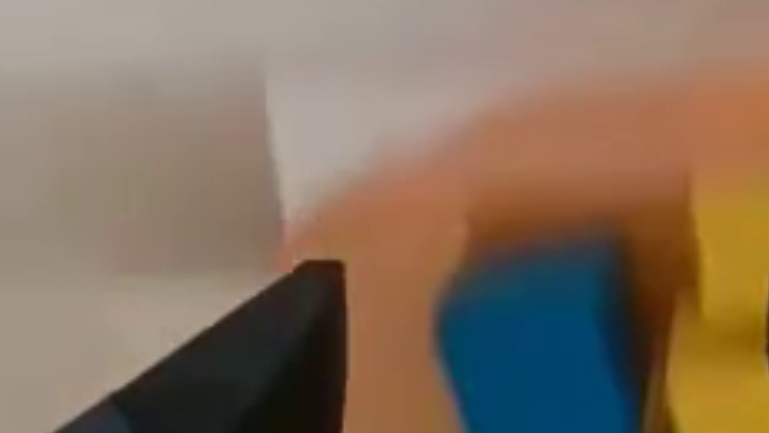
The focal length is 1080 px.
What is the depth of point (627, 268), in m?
0.20
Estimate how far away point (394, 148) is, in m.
0.21
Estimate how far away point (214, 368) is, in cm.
7.7
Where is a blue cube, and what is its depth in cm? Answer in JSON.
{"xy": [537, 354], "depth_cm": 17.5}
